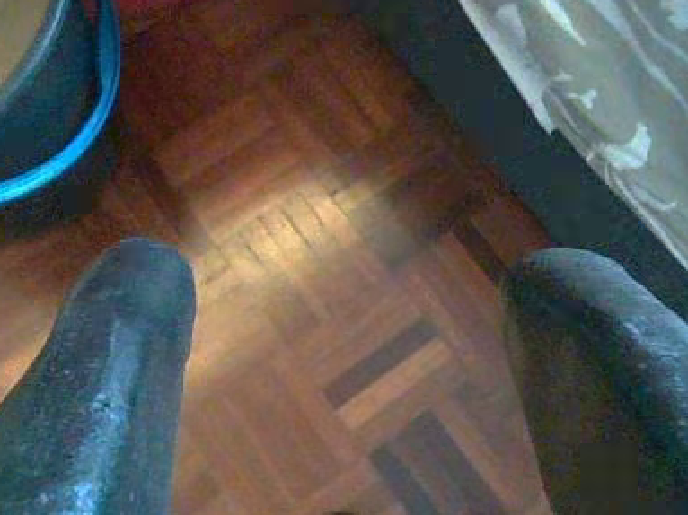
the spot at [633, 481] range from camera: 3 inches
depth of the spot at [252, 47]: 30 inches
distance between the spot at [284, 169] and the spot at [33, 253]: 11 inches
Euclidean distance the spot at [618, 404] to the spot at [487, 361]: 26 inches
Euclidean the spot at [252, 47]–the spot at [230, 235]: 8 inches
distance from camera to the spot at [33, 253]: 28 inches
the spot at [230, 235] depth: 29 inches
